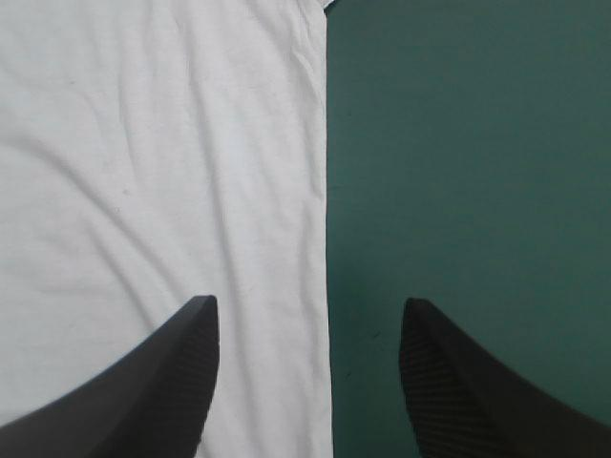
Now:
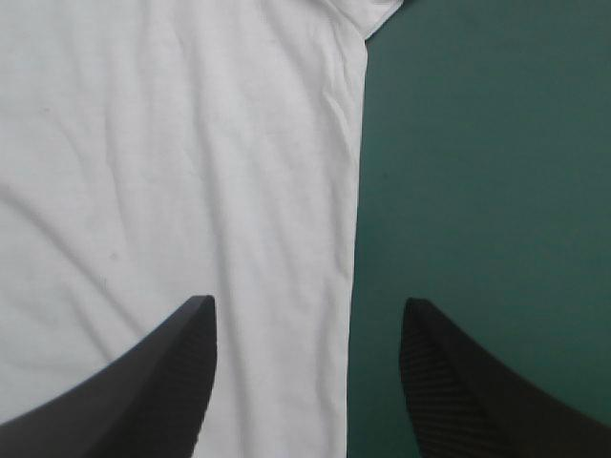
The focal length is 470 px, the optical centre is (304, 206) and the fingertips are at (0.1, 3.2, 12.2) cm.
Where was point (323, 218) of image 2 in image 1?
[298, 152]
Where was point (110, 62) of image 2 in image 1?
[122, 43]
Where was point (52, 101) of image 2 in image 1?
[76, 75]
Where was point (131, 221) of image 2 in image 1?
[139, 164]
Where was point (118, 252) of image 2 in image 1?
[130, 188]
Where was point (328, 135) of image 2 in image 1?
[298, 83]
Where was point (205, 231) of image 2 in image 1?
[202, 169]
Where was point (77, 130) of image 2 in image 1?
[96, 96]
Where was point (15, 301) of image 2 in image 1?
[43, 235]
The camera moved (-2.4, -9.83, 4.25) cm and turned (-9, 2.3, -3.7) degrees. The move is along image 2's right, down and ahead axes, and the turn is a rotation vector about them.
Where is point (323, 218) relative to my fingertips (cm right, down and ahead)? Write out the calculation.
In image 1: (298, 152)
Lens distortion: small
With the camera's turn undone = (298, 152) rotated by (9, -2.3, 3.7) degrees = (285, 74)
Shift in y = 74 - 218 = -144 px
Pixels from centre = 74 - 206 = -132 px
Depth = (focal length * move down - pixels from centre * move ahead) / shift = (470 * (-9.83) - (-132) * 4.25) / (-144) = (-4620.1 - (-561)) / (-144) = -4059.1 / (-144) = 28.2 cm
Right of the camera = (x - centre x) * depth / focal length = (323 - 304) * 28.2 / 470 = 1.1 cm
Down from the camera = (y - centre y) * depth / focal length = (218 - 206) * 28.2 / 470 = 0.7 cm
Offset = (right, down, depth) - fingertips = (1.1, 0.7, 28.2) - (0.1, 3.2, 12.2) = (1.0, -2.5, 16.0) cm
Between the fingers? no
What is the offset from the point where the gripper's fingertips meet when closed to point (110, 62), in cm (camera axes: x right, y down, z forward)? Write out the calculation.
In image 1: (122, 43)
Lens distortion: small
With the camera's turn undone = (122, 43) rotated by (9, -2.3, 3.7) degrees = (100, -62)
Shift in y = -62 - 62 = -124 px
Pixels from centre = -62 - 206 = -268 px
Depth = (focal length * move down - pixels from centre * move ahead) / shift = (470 * (-9.83) - (-268) * 4.25) / (-124) = (-4620.1 - (-1139)) / (-124) = -3481.1 / (-124) = 28.1 cm
Right of the camera = (x - centre x) * depth / focal length = (110 - 304) * 28.1 / 470 = -11.6 cm
Down from the camera = (y - centre y) * depth / focal length = (62 - 206) * 28.1 / 470 = -8.6 cm
Offset = (right, down, depth) - fingertips = (-11.6, -8.6, 28.1) - (0.1, 3.2, 12.2) = (-11.7, -11.8, 15.9) cm
Between the fingers? no
